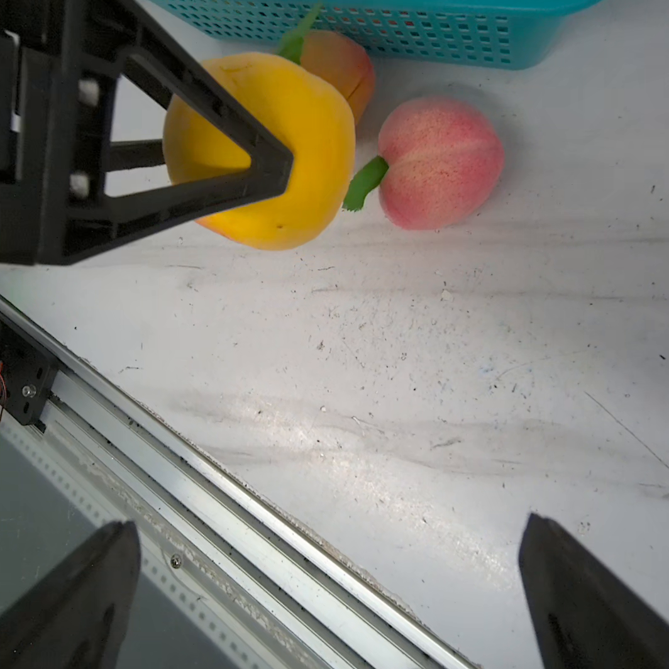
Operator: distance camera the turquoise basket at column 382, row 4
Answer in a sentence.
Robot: In this image, the depth of the turquoise basket at column 382, row 4 is roughly 20.7 centimeters.
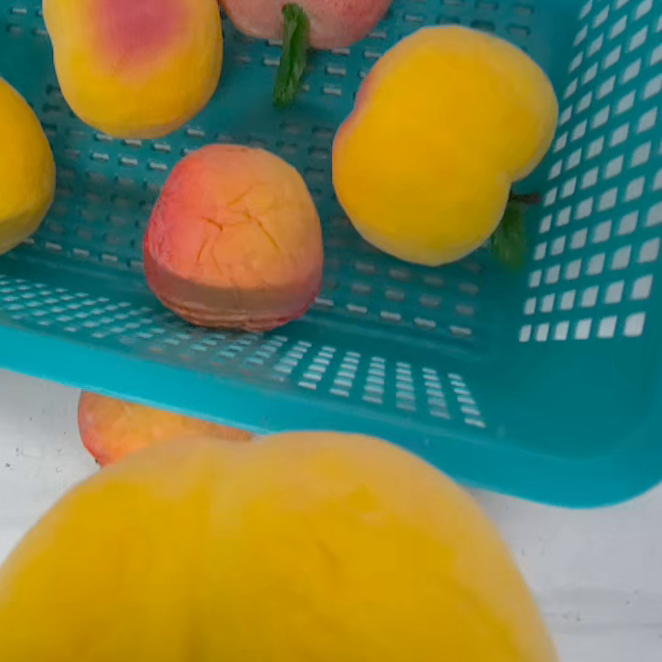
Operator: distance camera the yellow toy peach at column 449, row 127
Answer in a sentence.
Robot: In this image, the depth of the yellow toy peach at column 449, row 127 is roughly 22.3 centimeters.
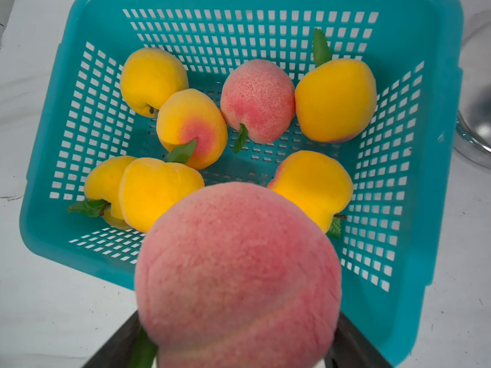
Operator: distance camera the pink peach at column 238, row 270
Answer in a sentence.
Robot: In this image, the depth of the pink peach at column 238, row 270 is roughly 6.8 centimeters.
